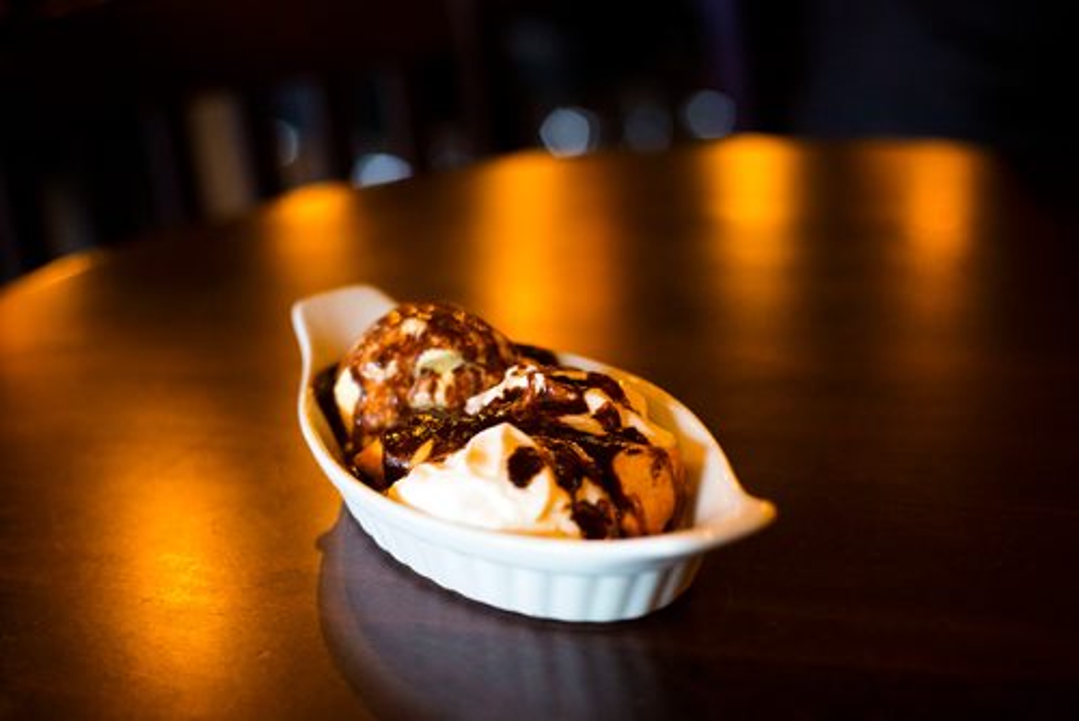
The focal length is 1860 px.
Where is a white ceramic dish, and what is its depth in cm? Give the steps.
Location: (508, 553)
Edges: (301, 411), (693, 570)
Size in pixels = √((693 − 301)² + (570 − 411)²) = 423 px
Actual size ≈ 12.9 cm
Distance = focal length × actual size ÷ size in pixels = 1860 × 12.9 ÷ 423 = 56.7 cm
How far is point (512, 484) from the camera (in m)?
0.56
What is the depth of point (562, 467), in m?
0.57
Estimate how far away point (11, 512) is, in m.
0.68
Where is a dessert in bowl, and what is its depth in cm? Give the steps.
Location: (555, 523)
Edges: (301, 381), (711, 549)
Size in pixels = √((711 − 301)² + (549 − 381)²) = 443 px
Actual size ≈ 13.6 cm
Distance = focal length × actual size ÷ size in pixels = 1860 × 13.6 ÷ 443 = 57.1 cm
